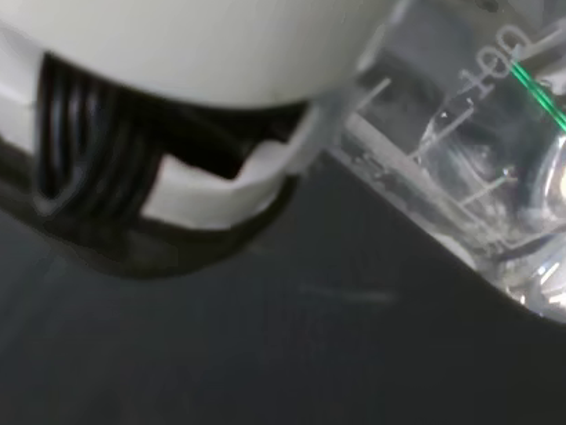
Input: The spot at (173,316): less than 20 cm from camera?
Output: No
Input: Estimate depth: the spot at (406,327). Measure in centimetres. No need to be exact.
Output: 34 cm
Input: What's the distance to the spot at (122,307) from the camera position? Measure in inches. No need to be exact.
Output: 18 in
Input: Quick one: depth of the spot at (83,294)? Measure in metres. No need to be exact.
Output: 0.49 m
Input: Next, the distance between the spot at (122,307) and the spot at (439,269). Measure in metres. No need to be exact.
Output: 0.18 m
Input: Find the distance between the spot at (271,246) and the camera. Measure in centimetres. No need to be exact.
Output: 44 cm
